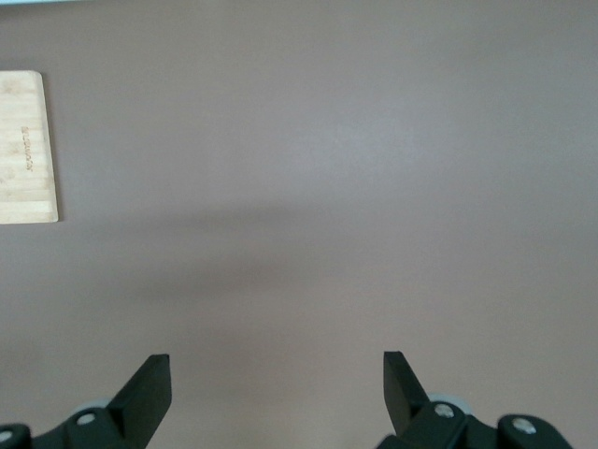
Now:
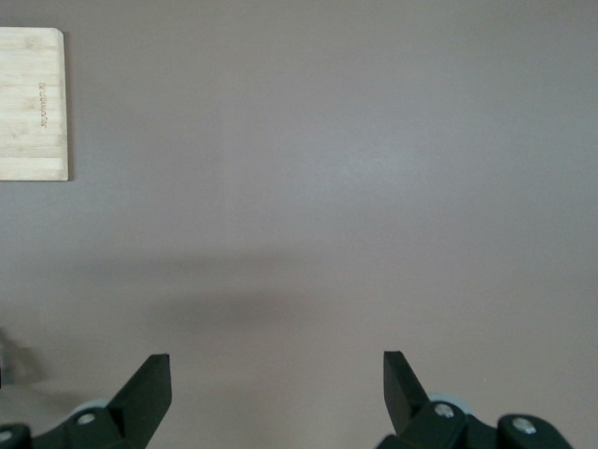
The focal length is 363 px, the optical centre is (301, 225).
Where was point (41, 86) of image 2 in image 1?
[24, 130]
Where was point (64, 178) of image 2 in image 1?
[55, 219]
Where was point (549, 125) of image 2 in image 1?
[532, 149]
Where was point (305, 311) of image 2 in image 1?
[297, 337]
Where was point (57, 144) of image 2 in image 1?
[45, 187]
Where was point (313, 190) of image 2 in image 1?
[300, 222]
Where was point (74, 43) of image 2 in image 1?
[53, 84]
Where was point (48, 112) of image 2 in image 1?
[32, 156]
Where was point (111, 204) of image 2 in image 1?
[103, 242]
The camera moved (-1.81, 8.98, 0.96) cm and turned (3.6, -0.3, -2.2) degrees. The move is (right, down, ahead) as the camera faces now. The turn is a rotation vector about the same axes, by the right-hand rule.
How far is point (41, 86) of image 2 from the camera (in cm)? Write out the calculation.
Match in image 1: (24, 130)
Lens distortion: small
With the camera's turn undone = (24, 130) rotated by (-3.6, 0.3, 2.2) degrees = (34, 144)
Shift in y = 144 - 86 = 58 px
Pixels from centre = 144 - 225 = -81 px
Depth = (focal length * move down - pixels from centre * move ahead) / shift = (363 * 8.98 - (-81) * 0.96) / 58 = (3259.74 - (-77.76)) / 58 = 3337.5 / 58 = 57.5 cm
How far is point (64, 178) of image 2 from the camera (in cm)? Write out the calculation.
Match in image 1: (55, 219)
Lens distortion: small
With the camera's turn undone = (55, 219) rotated by (-3.6, 0.3, 2.2) degrees = (58, 232)
Shift in y = 232 - 178 = 54 px
Pixels from centre = 232 - 225 = 7 px
Depth = (focal length * move down - pixels from centre * move ahead) / shift = (363 * 8.98 - 7 * 0.96) / 54 = (3259.74 - 6.72) / 54 = 3253.02 / 54 = 60.2 cm
